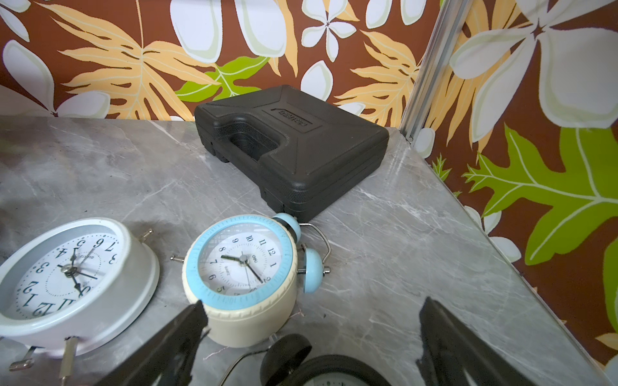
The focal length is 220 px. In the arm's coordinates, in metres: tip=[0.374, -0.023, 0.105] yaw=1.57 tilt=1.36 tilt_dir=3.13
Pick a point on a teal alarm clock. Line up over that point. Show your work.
Teal alarm clock: at (241, 270)
Going straight down, the gripper lands at: (302, 357)
Offset right in the picture: about -0.048 m
Offset up in the picture: about 0.051 m
Picture right, in the arm's axes = (cos(yaw), sin(yaw)) = (cos(1.57), sin(1.57)) = (0.001, 1.000)
Picture up, in the arm's axes = (-sin(yaw), cos(yaw)) = (-1.000, 0.001)
Move = offset right * picture right + offset up * picture up = -0.048 * (0.001, 1.000) + 0.051 * (-1.000, 0.001) = (-0.051, -0.048) m
New position = tip + move = (0.374, -0.023) + (-0.051, -0.048) = (0.323, -0.071) m
Distance to move = sqrt((-0.051)^2 + (-0.048)^2) = 0.070 m
Lined up already (within 0.02 m)? 0.070 >= 0.02, so no
